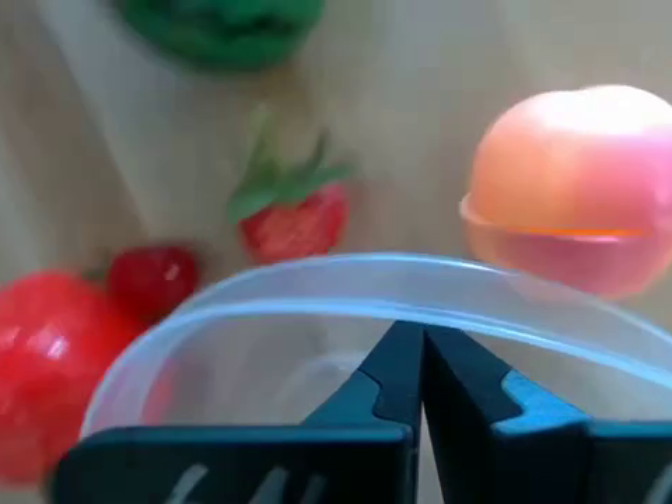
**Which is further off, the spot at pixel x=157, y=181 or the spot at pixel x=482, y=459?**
The spot at pixel x=157, y=181.

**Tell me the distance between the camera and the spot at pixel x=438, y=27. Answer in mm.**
133 mm.

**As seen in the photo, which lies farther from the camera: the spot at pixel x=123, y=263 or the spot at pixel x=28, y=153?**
The spot at pixel x=28, y=153.

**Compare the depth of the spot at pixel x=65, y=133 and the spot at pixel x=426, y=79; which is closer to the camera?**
The spot at pixel x=426, y=79.

